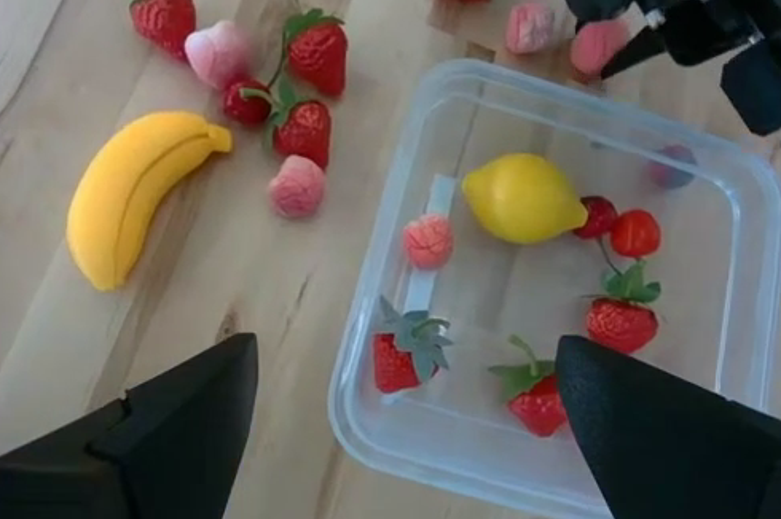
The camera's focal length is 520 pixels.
Give your best guess for how wide the lemon is.
0.047 m.
distance from camera to the lemon?
0.239 m.
Determine whether the tub or the banana is closer to the camera.
The banana.
